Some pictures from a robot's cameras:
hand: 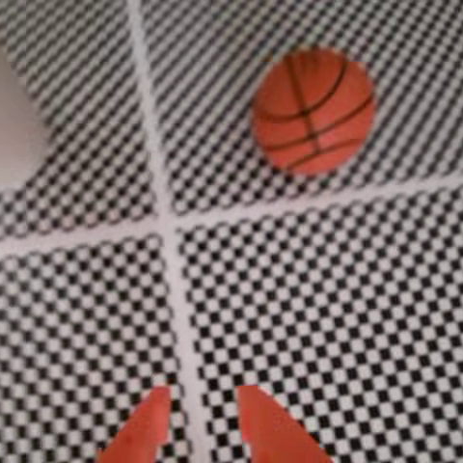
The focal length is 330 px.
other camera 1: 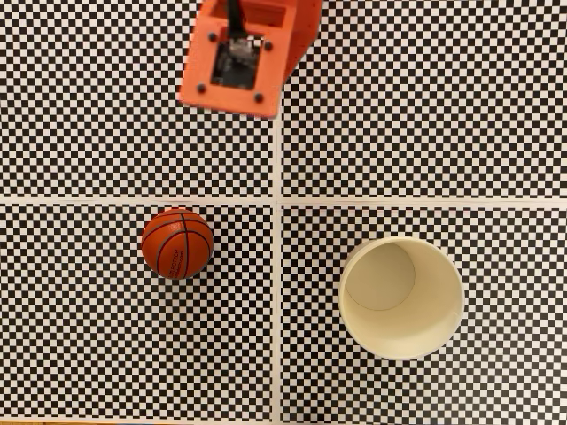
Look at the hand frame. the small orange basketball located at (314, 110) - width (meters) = 0.05
